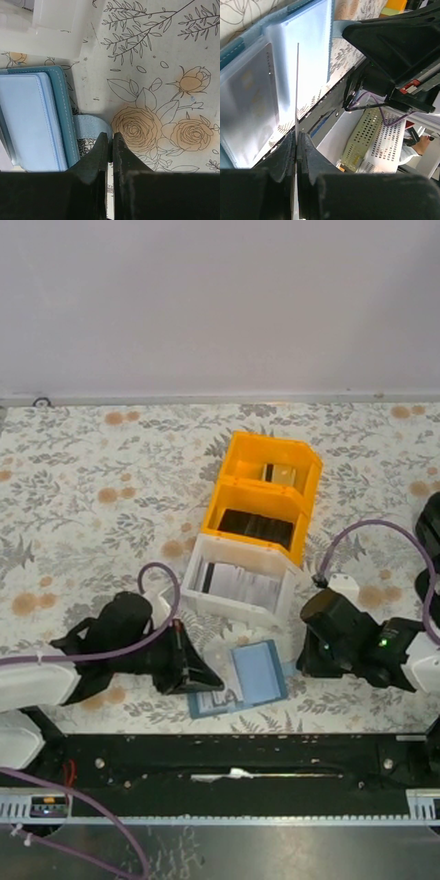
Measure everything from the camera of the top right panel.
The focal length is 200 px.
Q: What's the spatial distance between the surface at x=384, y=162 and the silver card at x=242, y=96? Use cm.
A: About 71.4 centimetres
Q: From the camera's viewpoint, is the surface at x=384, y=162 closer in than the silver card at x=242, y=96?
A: No
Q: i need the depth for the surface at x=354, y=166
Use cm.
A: About 85.8 centimetres
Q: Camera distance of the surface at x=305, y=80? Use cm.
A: About 18.0 centimetres
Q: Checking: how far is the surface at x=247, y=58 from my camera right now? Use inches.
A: About 4.0 inches
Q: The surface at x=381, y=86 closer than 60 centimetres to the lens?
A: Yes
